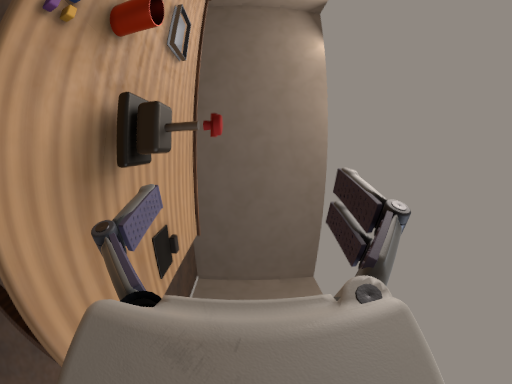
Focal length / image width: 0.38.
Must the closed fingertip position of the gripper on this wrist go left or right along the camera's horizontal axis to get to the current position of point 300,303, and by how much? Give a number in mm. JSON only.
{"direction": "right", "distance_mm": 17}

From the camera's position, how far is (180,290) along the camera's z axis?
2669 mm

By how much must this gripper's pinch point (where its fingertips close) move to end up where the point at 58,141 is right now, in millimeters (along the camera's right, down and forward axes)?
(-264, -72, 33)

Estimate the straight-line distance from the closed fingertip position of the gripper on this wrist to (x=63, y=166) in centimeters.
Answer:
27.2

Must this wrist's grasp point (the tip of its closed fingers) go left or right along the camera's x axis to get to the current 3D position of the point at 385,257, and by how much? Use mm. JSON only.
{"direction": "right", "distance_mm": 48}

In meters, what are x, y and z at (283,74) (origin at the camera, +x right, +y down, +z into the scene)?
(0.503, -2.149, 3.122)

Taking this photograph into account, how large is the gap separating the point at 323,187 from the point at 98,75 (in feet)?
12.177

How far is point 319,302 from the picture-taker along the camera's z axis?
0.041 meters

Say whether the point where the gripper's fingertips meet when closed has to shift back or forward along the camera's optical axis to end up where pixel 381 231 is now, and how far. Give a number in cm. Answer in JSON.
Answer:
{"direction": "back", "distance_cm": 6.7}

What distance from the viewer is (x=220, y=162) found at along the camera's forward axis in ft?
11.145

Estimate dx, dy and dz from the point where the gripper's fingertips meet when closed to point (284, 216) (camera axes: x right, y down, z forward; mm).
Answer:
(545, 460, 3528)

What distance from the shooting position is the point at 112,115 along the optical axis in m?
0.286

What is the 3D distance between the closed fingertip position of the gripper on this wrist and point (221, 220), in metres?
3.580

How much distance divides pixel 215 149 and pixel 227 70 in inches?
58.83

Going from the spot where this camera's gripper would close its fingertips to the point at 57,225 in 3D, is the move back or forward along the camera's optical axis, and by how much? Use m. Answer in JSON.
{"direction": "forward", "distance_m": 0.036}

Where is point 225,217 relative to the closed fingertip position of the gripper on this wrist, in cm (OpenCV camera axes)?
(-56.2, 47.2, 347.4)

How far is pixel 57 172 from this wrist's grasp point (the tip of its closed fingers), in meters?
0.268

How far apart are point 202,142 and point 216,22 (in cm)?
253.9

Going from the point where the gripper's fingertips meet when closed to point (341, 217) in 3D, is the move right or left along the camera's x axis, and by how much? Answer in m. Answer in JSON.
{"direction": "right", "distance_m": 0.062}

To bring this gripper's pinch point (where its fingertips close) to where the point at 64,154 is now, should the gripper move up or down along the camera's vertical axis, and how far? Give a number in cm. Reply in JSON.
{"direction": "up", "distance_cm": 5.6}
